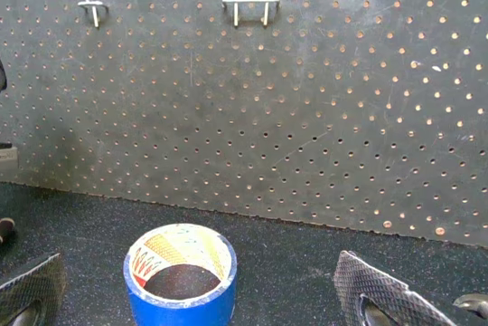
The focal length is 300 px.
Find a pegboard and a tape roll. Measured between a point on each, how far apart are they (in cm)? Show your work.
Pegboard: pixel (309, 120), depth ≈ 31.2 cm
Tape roll: pixel (181, 257), depth ≈ 28.9 cm
Difference in the image plane ≈ 19.2 cm
Depth difference = 31.2 - 28.9 = 2.3 cm
Distance = sqrt(difference in the image plane^2 + depth difference^2) = sqrt(19.2^2 + 2.3^2) = 19.3 cm
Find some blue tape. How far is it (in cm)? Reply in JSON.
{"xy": [157, 311], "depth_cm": 20.3}
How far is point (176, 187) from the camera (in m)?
0.377
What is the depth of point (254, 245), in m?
0.324
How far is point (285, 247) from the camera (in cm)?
32.0
